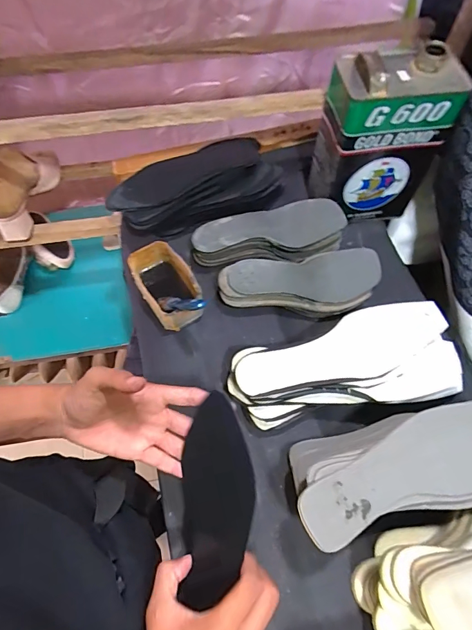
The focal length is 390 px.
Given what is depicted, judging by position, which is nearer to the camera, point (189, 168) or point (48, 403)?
point (48, 403)

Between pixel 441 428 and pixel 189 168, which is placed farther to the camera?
pixel 189 168

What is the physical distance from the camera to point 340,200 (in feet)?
2.103

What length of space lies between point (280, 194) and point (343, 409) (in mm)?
407

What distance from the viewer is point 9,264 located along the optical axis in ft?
2.991

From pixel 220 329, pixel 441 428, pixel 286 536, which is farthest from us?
pixel 220 329

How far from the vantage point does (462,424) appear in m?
0.421

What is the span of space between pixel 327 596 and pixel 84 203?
1143 mm

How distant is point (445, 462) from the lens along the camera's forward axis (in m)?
0.412

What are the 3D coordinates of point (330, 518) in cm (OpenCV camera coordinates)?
(9.3, 19.9, 38.4)

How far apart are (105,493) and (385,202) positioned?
1.973 feet

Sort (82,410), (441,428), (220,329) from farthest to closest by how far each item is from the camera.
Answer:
(220,329), (441,428), (82,410)

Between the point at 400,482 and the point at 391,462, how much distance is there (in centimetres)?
2.0

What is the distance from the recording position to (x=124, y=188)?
60.1 centimetres

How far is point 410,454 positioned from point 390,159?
418mm

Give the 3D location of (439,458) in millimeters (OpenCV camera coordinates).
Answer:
(214, 151, 413)

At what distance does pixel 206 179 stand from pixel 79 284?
505mm

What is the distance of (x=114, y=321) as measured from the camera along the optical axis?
905 millimetres

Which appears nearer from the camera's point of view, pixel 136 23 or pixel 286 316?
pixel 286 316

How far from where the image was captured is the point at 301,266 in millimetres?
613

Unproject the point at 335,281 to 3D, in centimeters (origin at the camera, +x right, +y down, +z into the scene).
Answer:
(15.5, -5.2, 61.0)

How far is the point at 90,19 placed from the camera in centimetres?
80.5

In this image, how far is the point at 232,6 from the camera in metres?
0.890
